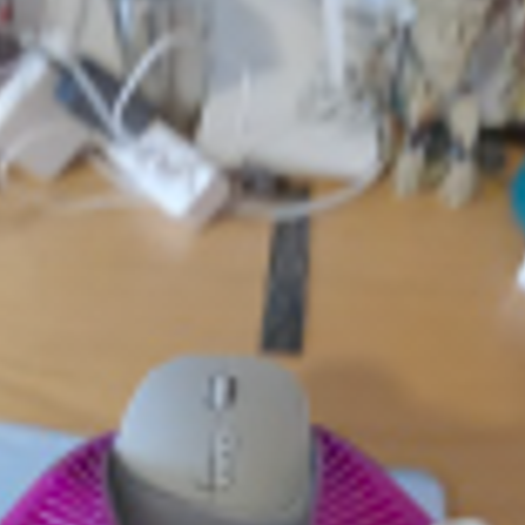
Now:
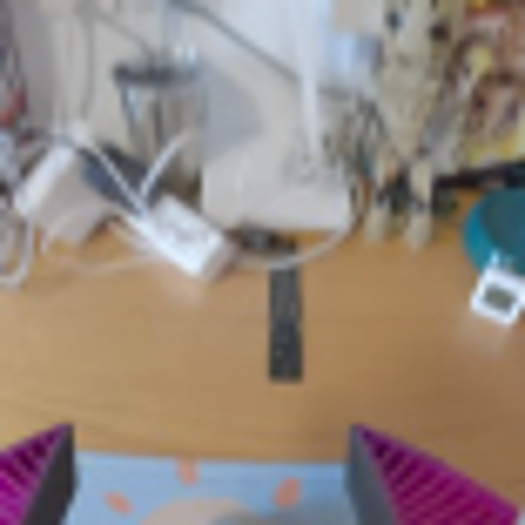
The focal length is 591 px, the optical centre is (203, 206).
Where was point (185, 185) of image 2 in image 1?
[183, 116]
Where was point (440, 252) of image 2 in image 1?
[484, 212]
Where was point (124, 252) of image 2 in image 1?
[103, 189]
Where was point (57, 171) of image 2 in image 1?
[25, 86]
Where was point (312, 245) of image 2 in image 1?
[329, 193]
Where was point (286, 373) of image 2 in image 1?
[283, 344]
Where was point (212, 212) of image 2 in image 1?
[209, 146]
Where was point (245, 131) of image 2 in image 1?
[260, 62]
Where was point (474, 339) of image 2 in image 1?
[520, 320]
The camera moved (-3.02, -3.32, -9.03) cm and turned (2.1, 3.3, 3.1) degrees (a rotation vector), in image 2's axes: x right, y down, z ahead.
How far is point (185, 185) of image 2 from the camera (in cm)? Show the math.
In image 1: (183, 116)
Lens distortion: small
With the camera's turn undone = (183, 116) rotated by (-2.1, -3.3, -3.1) degrees = (145, 140)
Disparity in y = 140 - 185 = -45 px
Pixels from centre = 140 - 206 = -66 px
Depth = (focal length * move down - pixels from centre * move ahead) / disparity = (591 * (-3.32) - (-66) * (-9.03)) / (-45) = (-1962.12 - 595.98) / (-45) = -2558.1 / (-45) = 56.8 cm
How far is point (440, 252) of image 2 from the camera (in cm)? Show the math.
In image 1: (484, 212)
Lens distortion: too large to triangulate
Estimated depth ≈ 52.0 cm
